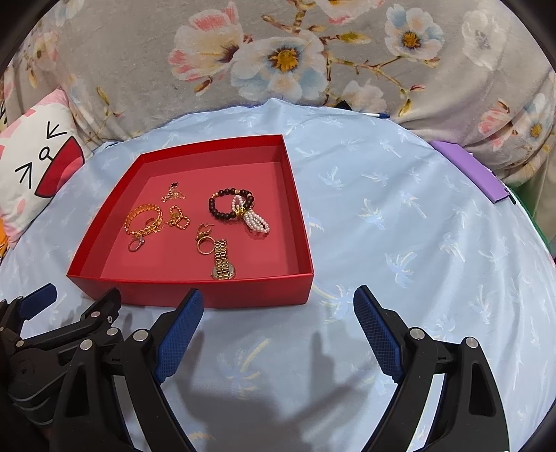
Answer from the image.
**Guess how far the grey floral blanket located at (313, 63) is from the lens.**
36.5 cm.

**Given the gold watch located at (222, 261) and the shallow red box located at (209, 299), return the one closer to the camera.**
The shallow red box.

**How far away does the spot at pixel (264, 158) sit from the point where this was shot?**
32.5 cm.

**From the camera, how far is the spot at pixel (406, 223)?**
24.3 cm.

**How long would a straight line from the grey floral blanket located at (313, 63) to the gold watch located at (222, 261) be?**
45.9 cm.

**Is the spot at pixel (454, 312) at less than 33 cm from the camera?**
Yes.

